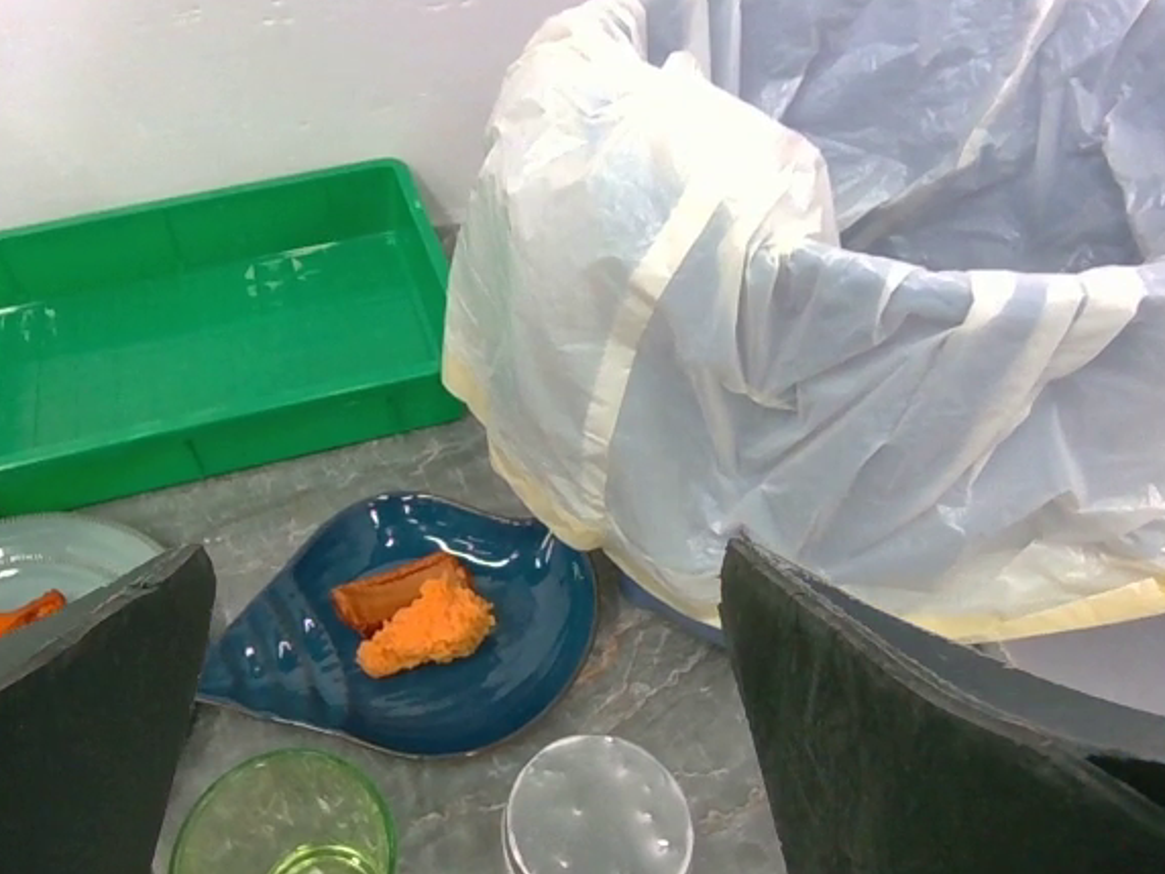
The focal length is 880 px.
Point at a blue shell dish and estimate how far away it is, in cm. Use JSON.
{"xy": [440, 712], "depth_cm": 43.8}
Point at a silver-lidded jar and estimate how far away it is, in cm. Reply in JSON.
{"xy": [597, 813], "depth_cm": 26.9}
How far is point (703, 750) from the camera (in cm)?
43.1
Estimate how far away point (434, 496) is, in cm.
50.2
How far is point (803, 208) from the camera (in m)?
0.243
